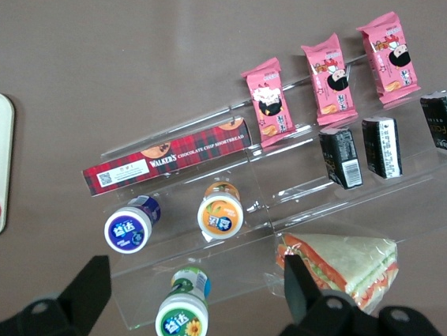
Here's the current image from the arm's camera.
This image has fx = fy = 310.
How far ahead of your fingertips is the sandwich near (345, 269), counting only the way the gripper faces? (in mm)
134

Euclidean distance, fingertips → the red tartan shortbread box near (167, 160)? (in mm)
271

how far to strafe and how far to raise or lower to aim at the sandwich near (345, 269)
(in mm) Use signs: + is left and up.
-133, -78

